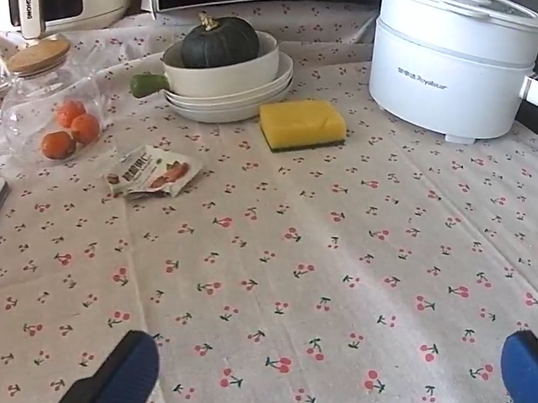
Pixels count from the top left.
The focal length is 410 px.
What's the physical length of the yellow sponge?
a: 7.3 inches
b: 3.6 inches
b
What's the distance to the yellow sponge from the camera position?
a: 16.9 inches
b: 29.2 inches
a
